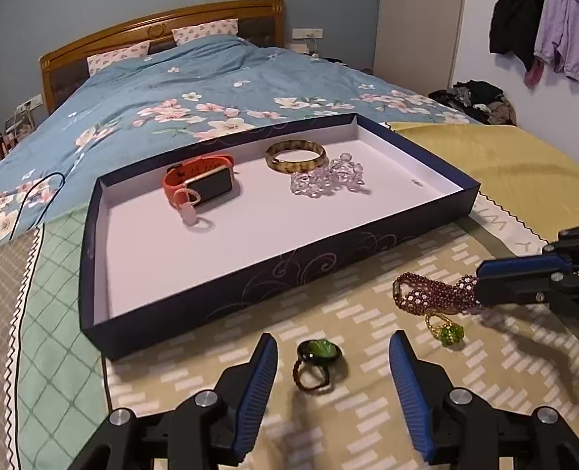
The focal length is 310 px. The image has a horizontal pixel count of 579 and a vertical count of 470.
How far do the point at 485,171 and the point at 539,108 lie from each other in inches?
60.10

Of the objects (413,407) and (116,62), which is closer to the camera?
(413,407)

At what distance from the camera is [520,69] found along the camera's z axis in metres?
1.164

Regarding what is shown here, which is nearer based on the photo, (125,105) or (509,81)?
(125,105)

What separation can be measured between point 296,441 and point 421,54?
2.470 meters

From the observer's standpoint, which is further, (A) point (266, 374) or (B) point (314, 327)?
(B) point (314, 327)

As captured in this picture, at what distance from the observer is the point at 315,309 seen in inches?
6.74

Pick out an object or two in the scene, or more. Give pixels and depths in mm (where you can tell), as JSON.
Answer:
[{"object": "orange watch", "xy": [203, 181], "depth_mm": 243}, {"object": "gold bangle", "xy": [295, 155]}, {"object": "clear bead bracelet", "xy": [329, 178]}, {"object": "black cable", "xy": [63, 178]}, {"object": "navy tray", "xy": [250, 284], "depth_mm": 163}, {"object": "green stone", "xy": [317, 364], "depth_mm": 138}]

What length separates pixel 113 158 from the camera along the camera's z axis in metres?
0.476

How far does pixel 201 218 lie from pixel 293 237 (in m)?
0.080

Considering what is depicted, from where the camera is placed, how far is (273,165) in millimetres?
295

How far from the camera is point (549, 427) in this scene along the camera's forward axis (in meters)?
0.045

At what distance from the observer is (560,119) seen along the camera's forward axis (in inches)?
40.51

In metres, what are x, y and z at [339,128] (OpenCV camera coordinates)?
(0.057, -0.129, 0.348)

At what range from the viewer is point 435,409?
0.067m

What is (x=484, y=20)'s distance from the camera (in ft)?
4.072

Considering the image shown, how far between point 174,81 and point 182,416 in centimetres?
135.6

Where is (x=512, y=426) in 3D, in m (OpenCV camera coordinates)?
(0.061, 0.053, 0.055)
